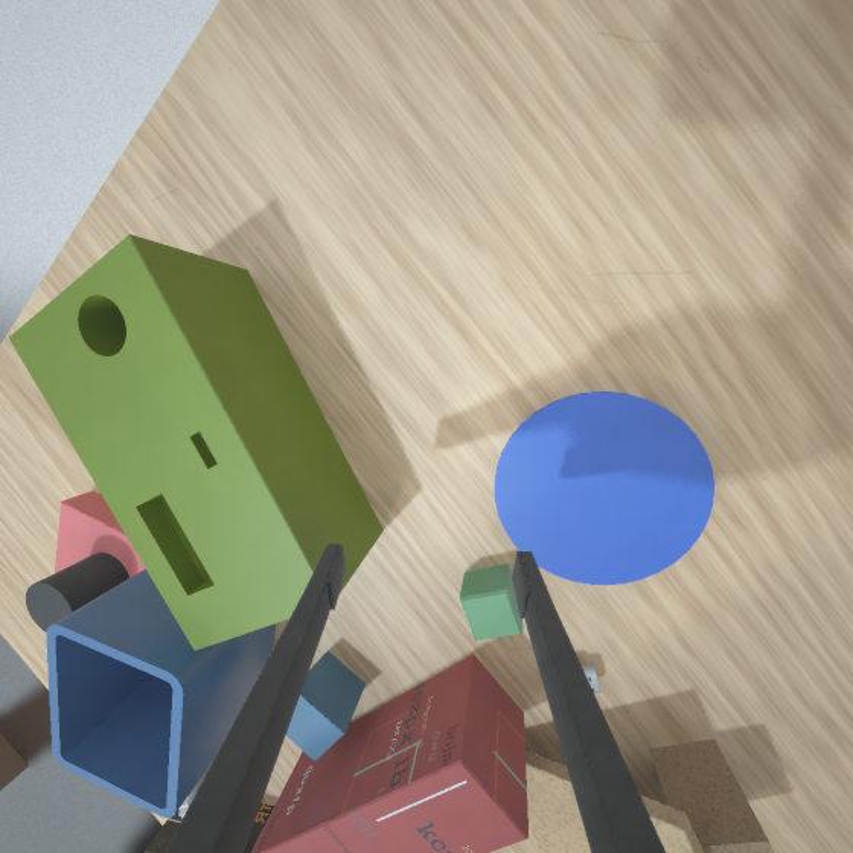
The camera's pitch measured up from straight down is 17°.
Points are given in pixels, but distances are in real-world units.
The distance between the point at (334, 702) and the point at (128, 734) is 5 inches.
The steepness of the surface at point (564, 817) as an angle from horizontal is 27°.
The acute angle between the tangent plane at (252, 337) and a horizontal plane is 90°.
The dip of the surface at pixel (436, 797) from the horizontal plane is 0°.
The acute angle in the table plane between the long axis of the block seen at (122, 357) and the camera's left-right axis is 63°.
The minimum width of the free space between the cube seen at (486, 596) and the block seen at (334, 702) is 4 inches.
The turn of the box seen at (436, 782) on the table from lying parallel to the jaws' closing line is 43°.
